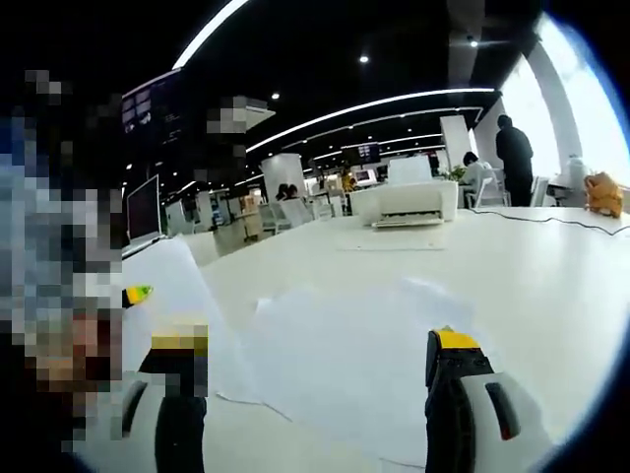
**Compared with the spot at pixel [173, 230], is the spot at pixel [409, 342] farther from the camera?**
No.

**The spot at pixel [369, 94] further away than the spot at pixel [362, 76]?**
Yes.

**Distance of the spot at pixel [173, 230] relative to the spot at pixel [146, 212]? Report lengths in m.**
Approximately 3.29 m.

**Measure how far the spot at pixel [365, 176] and the spot at pixel [409, 342] are from each other. Report lengths in m.**
Approximately 3.37 m.

**i need the depth for the spot at pixel [146, 212]
Report lengths in m.**
Approximately 0.64 m.

**How far does the camera sit from the spot at pixel [365, 176]? Report lengths in m.**
Approximately 3.28 m.

**What depth does the camera see the spot at pixel [386, 150] at? Report lengths in m.**
Approximately 5.42 m.

